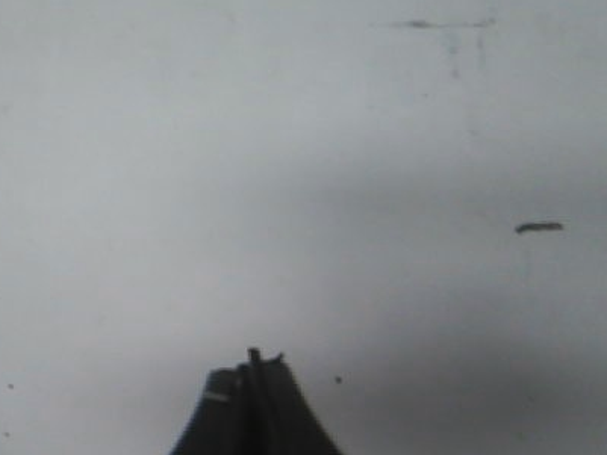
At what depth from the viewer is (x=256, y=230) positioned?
0.871 ft

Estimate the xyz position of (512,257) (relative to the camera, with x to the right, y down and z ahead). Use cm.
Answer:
(7.2, 1.1, 26.8)

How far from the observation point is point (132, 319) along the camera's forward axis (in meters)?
0.27

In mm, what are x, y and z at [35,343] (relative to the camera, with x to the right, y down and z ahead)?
(-97, 42, 263)

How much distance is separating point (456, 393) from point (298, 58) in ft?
0.43

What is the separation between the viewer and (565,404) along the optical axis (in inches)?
10.65

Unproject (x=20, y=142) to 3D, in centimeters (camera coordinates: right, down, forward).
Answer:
(-10.1, -3.0, 26.0)

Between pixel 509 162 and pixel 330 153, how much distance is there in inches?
2.43

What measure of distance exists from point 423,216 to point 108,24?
13.0 cm

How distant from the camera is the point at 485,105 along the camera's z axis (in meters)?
0.27

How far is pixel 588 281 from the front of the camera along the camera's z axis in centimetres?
27.0

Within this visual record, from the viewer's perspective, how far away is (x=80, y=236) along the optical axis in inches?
10.34

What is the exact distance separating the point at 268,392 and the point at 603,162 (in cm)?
20.3

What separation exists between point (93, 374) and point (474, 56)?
0.17 metres

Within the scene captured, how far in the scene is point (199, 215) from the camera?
0.867 ft

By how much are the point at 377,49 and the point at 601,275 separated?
110 mm

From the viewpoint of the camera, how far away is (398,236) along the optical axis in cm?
26.7

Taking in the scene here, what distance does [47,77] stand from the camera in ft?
0.85
